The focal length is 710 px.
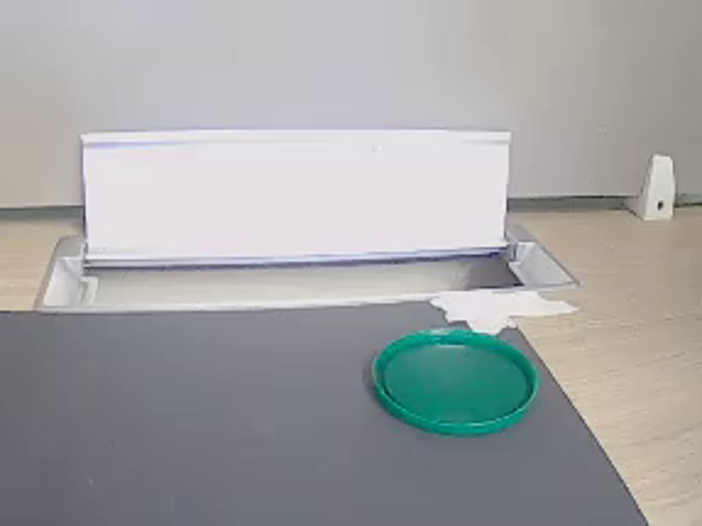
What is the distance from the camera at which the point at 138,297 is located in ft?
1.372

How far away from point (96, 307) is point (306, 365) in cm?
13.0

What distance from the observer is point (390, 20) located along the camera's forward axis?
46.3 centimetres

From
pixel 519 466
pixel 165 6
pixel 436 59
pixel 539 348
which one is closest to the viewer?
pixel 519 466

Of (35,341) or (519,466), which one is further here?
(35,341)

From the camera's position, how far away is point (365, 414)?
1.033 ft

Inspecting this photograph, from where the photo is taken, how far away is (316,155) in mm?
478

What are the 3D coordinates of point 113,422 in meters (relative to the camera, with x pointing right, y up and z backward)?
(-0.103, -0.073, -0.290)

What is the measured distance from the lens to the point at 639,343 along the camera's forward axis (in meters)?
0.378

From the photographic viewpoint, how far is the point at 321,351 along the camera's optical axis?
0.364 m

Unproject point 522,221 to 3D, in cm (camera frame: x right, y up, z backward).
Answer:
(14.4, 3.1, -55.4)

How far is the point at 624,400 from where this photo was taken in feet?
1.072

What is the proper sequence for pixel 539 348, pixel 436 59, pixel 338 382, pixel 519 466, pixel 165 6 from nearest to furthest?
pixel 519 466, pixel 338 382, pixel 539 348, pixel 165 6, pixel 436 59

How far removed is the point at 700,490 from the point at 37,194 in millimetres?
485

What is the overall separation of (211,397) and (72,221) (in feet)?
0.793

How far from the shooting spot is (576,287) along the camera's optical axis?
446mm

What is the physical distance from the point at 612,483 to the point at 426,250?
28.0cm

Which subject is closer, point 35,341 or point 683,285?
point 35,341

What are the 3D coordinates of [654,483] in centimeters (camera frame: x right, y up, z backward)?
(15.1, -10.8, -26.1)

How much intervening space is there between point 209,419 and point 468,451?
11.8 cm

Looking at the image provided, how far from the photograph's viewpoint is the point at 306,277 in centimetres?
46.3

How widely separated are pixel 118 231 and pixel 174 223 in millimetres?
40

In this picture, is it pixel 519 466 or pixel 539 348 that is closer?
pixel 519 466
